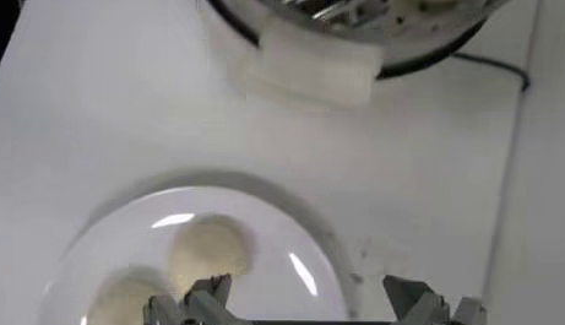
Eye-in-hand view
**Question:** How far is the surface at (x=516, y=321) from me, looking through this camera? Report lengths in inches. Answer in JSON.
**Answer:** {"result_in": 17.6}

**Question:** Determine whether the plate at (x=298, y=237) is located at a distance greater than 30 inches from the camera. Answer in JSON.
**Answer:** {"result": false}

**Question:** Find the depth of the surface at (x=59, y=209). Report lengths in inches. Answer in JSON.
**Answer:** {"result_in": 16.8}

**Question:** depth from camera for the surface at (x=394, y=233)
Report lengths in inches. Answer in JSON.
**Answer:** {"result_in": 17.8}

